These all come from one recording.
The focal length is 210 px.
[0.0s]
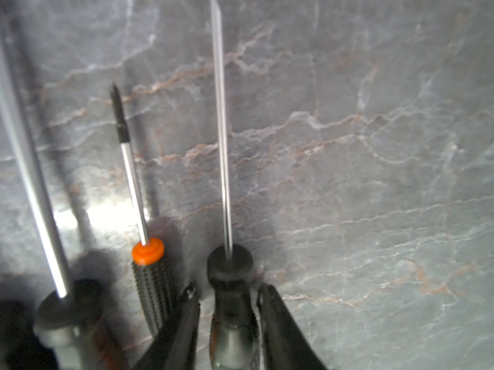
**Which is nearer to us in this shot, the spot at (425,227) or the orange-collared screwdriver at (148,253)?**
The orange-collared screwdriver at (148,253)

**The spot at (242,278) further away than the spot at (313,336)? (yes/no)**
No

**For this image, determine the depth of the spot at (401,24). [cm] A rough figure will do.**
Approximately 7 centimeters

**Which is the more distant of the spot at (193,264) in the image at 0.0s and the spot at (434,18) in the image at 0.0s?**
The spot at (193,264) in the image at 0.0s

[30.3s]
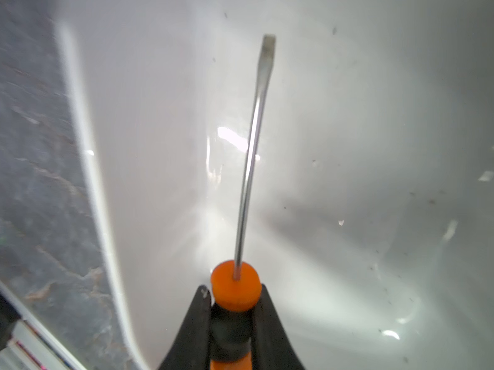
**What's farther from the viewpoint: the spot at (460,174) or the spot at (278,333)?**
The spot at (460,174)

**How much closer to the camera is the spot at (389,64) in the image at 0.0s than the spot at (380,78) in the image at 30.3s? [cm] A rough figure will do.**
6 centimeters

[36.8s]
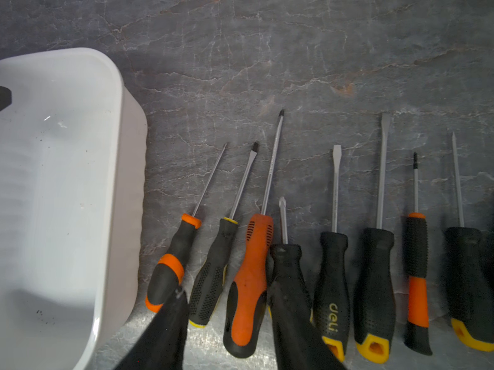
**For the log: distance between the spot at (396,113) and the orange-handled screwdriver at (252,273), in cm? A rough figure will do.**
Approximately 19 centimeters

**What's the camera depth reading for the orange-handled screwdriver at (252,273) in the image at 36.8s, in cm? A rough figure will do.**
Approximately 17 centimeters

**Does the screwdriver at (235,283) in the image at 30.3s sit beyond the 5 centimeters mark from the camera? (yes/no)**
Yes

